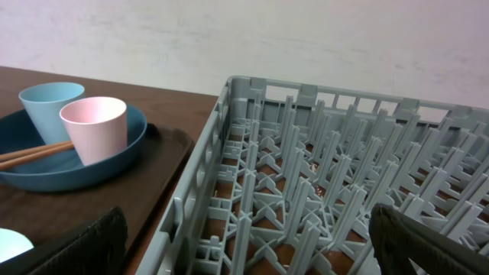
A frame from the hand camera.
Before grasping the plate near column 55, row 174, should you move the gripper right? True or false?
false
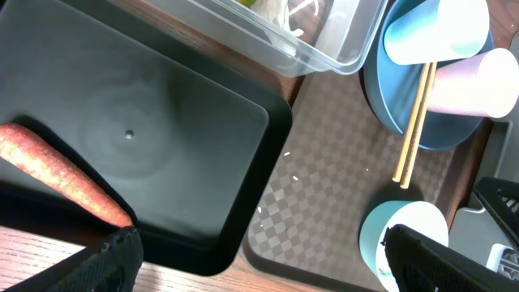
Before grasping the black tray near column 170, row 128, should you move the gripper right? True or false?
false
